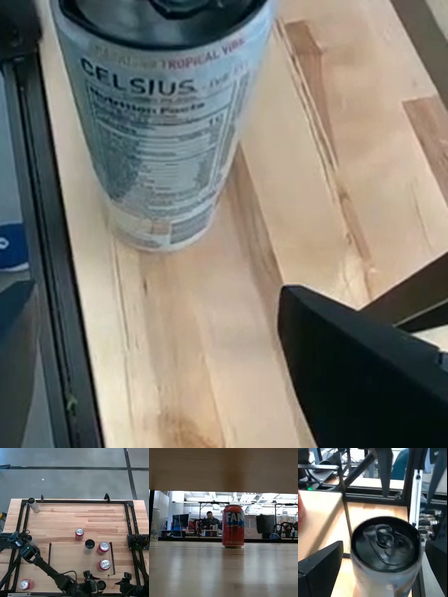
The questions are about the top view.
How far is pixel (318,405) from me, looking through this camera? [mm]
95 mm.

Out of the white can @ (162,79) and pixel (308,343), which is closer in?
Pixel (308,343).

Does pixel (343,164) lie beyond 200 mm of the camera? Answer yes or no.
Yes.

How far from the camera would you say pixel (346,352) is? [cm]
8.6 cm.

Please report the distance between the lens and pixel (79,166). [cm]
27.6 cm.

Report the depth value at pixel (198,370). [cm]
24.9 cm.

